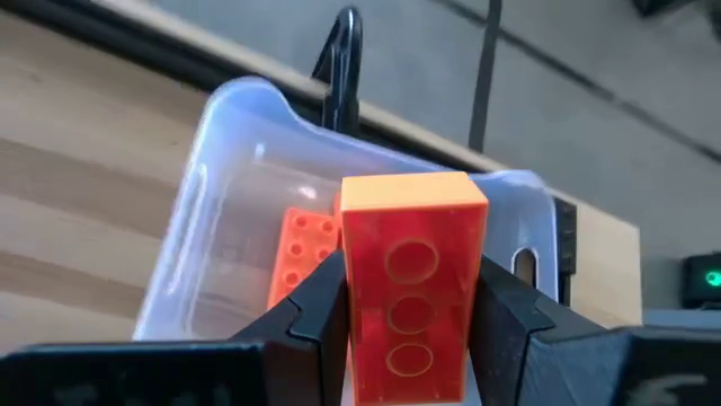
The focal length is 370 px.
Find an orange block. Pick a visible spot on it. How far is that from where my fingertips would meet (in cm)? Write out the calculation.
Where the fingertips would meet: pixel (403, 266), depth ≈ 10.9 cm
Orange block: pixel (411, 214), depth ≈ 7.5 cm
Forward = object depth - fingertip depth = 7.5 - 10.9 = -3.4 cm
Right of the fingertips ≈ -0.2 cm
Down from the fingertips ≈ -1.6 cm
Distance = sqrt(forward^2 + right^2 + down^2) = sqrt((-3.4)^2 + (-0.2)^2 + (-1.6)^2) = 3.8 cm
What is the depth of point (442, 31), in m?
1.642
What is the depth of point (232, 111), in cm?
17.4
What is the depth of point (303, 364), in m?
0.055
